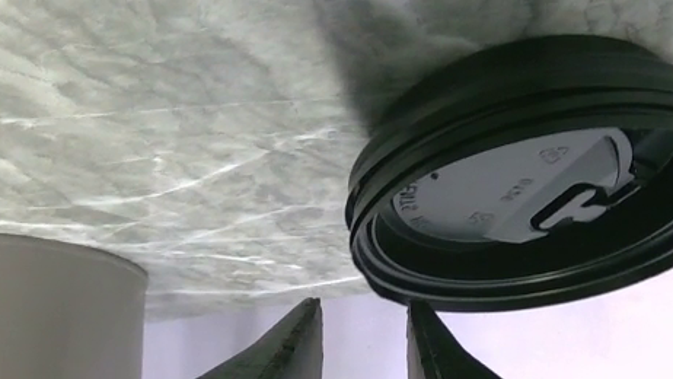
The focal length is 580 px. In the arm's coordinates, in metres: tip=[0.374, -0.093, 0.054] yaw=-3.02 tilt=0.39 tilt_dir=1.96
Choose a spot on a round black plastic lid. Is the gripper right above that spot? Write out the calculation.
Round black plastic lid: pixel (551, 169)
Going straight down, the gripper lands at: (357, 262)
Offset right in the picture ≈ 0.048 m
Offset up in the picture ≈ 0.023 m
Picture right, in the arm's axes = (cos(yaw), sin(yaw)) = (cos(-3.02), sin(-3.02)) = (-0.993, -0.121)
Picture up, in the arm's axes = (-sin(yaw), cos(yaw)) = (0.121, -0.993)
Move = offset right × picture right + offset up × picture up = 0.048 × (-0.993, -0.121) + 0.023 × (0.121, -0.993) = (-0.045, -0.029) m
Goal = tip + move = (0.374, -0.093) + (-0.045, -0.029) = (0.329, -0.122) m
Distance to move = √((-0.045)² + (-0.029)²) = 0.054 m
Lined up (within 0.02 m)? 0.054 ≥ 0.02, so no
